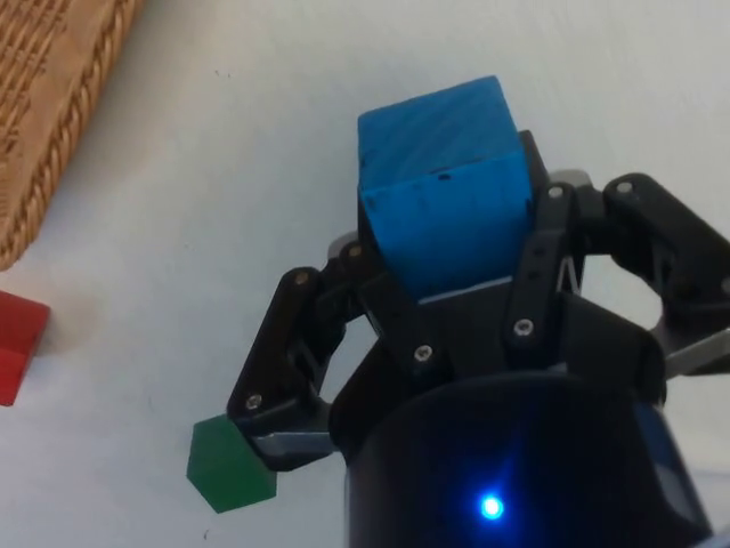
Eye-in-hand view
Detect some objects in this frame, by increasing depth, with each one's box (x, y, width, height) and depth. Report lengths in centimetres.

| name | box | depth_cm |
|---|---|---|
| brown wicker basket | [0, 0, 144, 269] | 33.8 |
| red block | [0, 291, 50, 115] | 44.0 |
| green block | [187, 416, 89, 97] | 49.4 |

